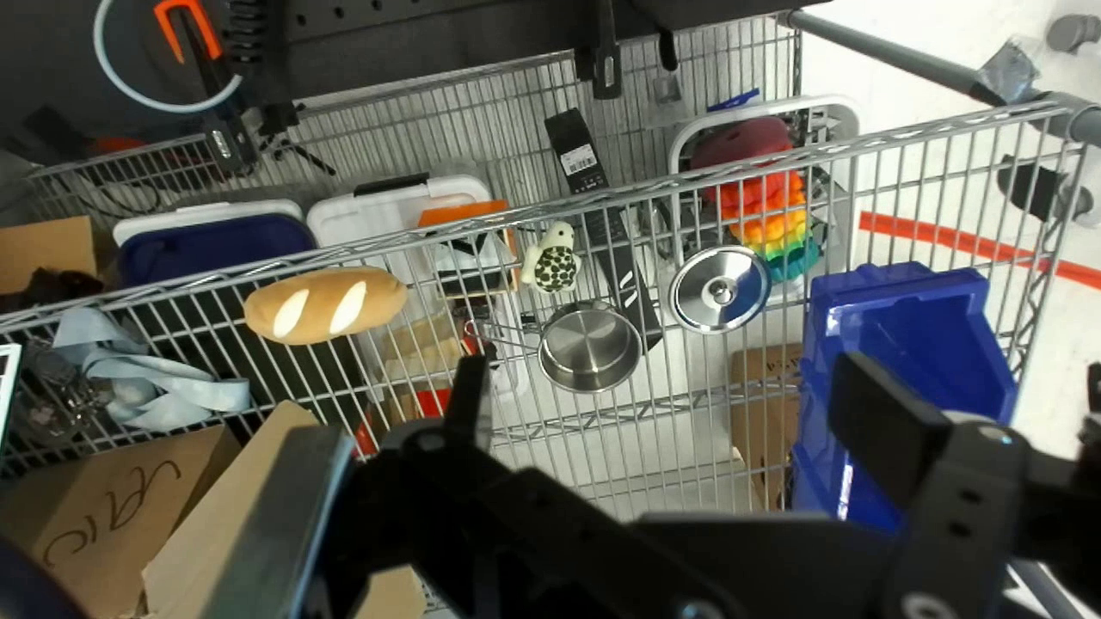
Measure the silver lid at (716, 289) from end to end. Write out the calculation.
True size ≈ 9.7 cm
Edges: (670, 289), (769, 289)
Size in pixels = 769 - 670 = 99 px
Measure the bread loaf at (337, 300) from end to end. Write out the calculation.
True size ≈ 13.5 cm
Edges: (247, 325), (402, 283)
Size in pixels = √((402 - 247)² + (325 - 283)²) = 161 px
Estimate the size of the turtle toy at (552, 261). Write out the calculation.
True size ≈ 6.4 cm
Edges: (545, 292), (562, 222)
Size in pixels = √((562 - 545)² + (292 - 222)²) = 72 px
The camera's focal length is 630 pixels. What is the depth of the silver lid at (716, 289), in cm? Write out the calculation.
Depth = focal length × true size / size in pixels = 630 × 9.7 / 99 = 61.7 cm
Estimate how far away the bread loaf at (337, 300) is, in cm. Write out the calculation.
Depth = focal length × true size / size in pixels = 630 × 13.5 / 161 = 52.8 cm
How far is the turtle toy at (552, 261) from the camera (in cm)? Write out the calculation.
Depth = focal length × true size / size in pixels = 630 × 6.4 / 72 = 56.0 cm
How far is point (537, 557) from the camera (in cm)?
8.5
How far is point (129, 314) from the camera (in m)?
0.60
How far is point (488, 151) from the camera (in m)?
1.17
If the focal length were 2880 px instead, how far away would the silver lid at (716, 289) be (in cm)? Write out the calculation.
Depth = focal length × true size / size in pixels = 2880 × 9.7 / 99 = 282.2 cm
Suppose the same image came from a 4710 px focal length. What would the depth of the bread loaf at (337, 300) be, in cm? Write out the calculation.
Depth = focal length × true size / size in pixels = 4710 × 13.5 / 161 = 394.9 cm
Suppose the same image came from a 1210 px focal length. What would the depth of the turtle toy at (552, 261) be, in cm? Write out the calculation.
Depth = focal length × true size / size in pixels = 1210 × 6.4 / 72 = 107.6 cm
